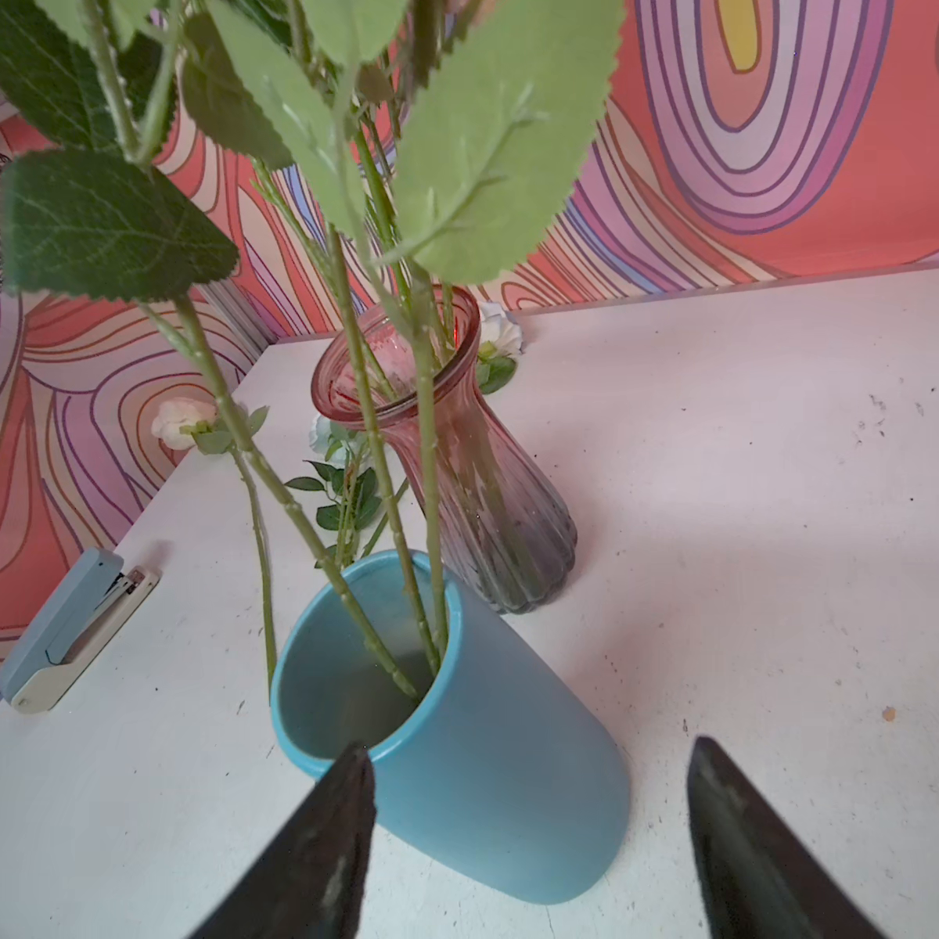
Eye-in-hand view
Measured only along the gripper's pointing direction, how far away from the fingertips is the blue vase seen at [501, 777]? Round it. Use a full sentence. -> To be level with the blue vase seen at [501, 777], the gripper must still advance 6 cm.
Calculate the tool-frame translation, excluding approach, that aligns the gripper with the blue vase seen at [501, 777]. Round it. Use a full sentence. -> The in-plane displacement from the gripper axis to the blue vase seen at [501, 777] amounts to 1 cm to the left and 9 cm down.
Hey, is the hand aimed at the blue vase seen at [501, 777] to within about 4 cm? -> no
